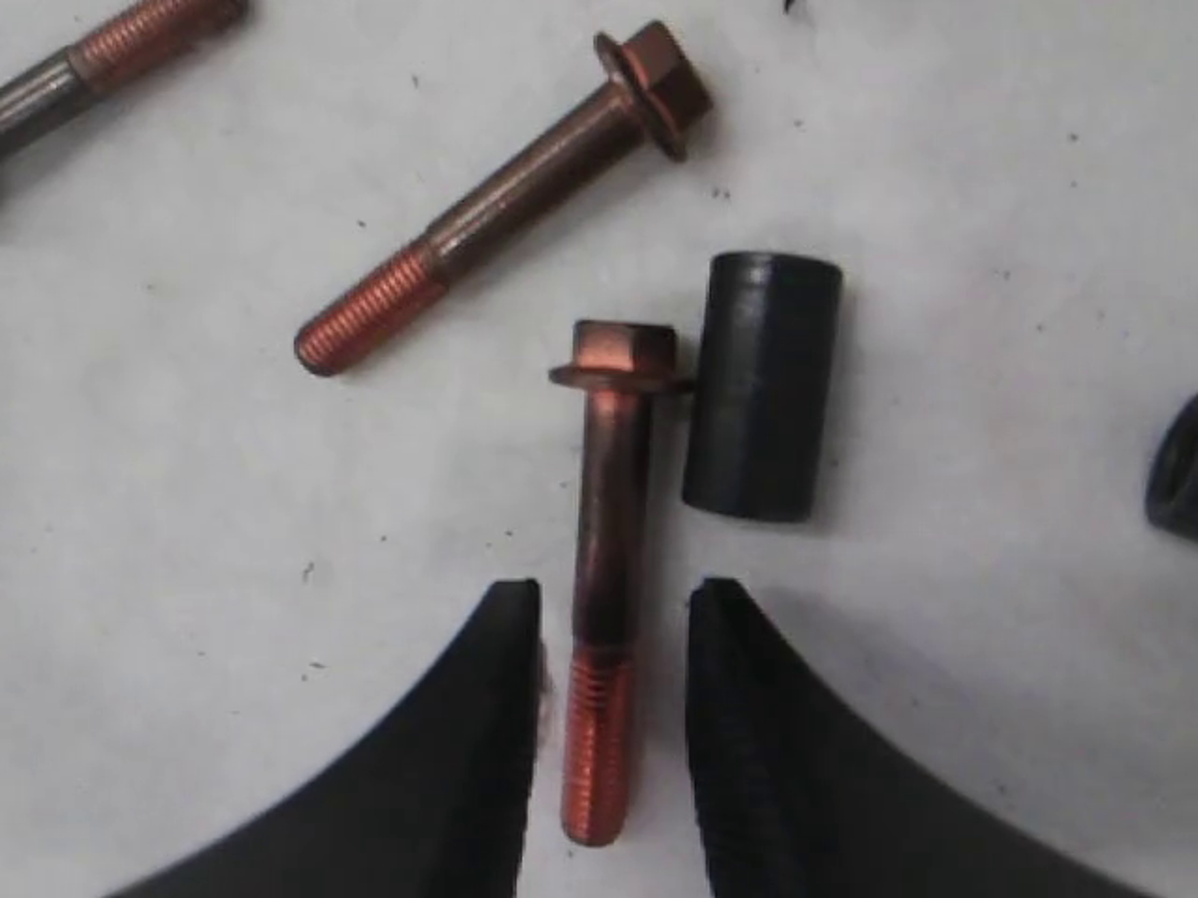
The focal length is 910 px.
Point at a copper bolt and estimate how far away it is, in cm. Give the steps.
Position in the image: (626, 363)
Endpoints: (614, 323), (626, 817)
Apparent span = sqrt((626 - 614)^2 + (817 - 323)^2) = 494 px
Actual span: about 6.9 cm
Depth = focal length * actual span / apparent span = 910 * 6.9 / 494 = 12.7 cm
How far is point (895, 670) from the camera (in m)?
0.12
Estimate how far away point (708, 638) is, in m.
0.10
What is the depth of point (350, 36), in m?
0.15
